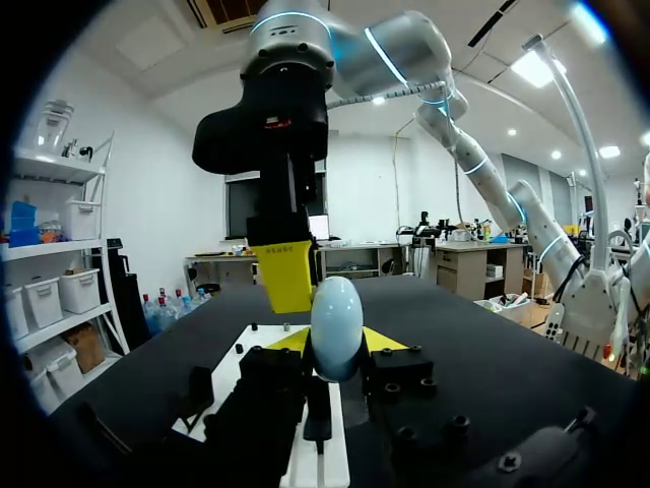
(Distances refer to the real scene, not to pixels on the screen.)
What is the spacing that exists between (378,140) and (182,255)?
3.110 m

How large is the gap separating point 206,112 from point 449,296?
2.852 metres

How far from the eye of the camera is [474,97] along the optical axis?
1.543 m

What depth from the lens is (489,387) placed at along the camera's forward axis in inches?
5.90

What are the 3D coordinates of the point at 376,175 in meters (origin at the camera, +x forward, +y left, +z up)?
(2.863, -0.582, 1.030)

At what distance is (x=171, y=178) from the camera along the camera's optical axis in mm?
1897

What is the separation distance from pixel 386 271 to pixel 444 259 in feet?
1.904

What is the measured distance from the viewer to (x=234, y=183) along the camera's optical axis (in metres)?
2.939

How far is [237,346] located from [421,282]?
56.7 centimetres

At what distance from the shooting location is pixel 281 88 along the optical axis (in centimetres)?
12.2

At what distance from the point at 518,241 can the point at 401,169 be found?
75.26 inches

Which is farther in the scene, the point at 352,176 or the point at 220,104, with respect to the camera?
the point at 352,176

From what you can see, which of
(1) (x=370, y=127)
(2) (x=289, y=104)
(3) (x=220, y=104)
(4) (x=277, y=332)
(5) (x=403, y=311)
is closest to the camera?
(2) (x=289, y=104)

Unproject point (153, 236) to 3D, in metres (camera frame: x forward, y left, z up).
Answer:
(1.643, 1.898, 0.126)

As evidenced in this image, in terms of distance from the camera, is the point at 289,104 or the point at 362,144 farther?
the point at 362,144

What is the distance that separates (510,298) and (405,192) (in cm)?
201.9

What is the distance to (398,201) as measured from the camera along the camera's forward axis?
289.0 cm

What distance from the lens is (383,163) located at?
285.8cm

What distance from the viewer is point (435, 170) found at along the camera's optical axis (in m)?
2.760

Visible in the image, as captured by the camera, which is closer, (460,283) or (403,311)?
(403,311)

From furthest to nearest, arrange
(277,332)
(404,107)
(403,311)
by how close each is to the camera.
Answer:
(404,107) > (403,311) > (277,332)

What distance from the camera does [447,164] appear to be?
275.1 cm

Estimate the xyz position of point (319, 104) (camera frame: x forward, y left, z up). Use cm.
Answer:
(12.6, 1.1, 10.1)
